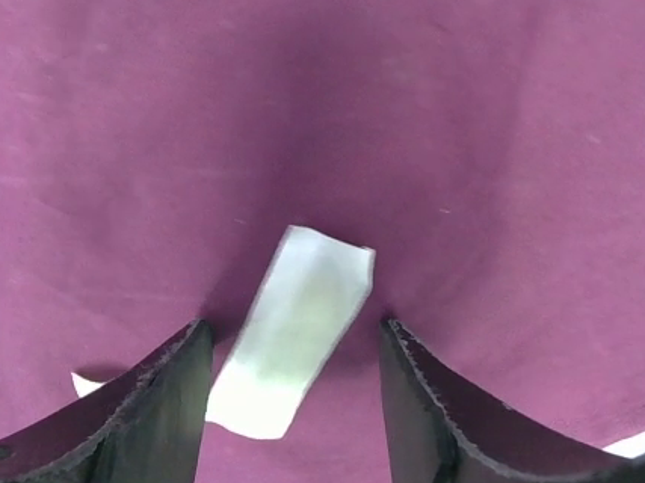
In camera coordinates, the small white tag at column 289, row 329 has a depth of 14.8 cm.
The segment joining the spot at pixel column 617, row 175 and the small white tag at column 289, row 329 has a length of 8.3 cm.
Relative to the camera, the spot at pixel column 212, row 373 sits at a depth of 15.9 cm.
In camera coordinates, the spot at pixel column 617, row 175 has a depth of 12.1 cm.
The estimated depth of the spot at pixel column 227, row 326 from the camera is 14.9 cm.
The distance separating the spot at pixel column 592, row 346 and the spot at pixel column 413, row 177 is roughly 6.8 cm.
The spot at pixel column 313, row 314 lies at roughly 14.5 cm from the camera.
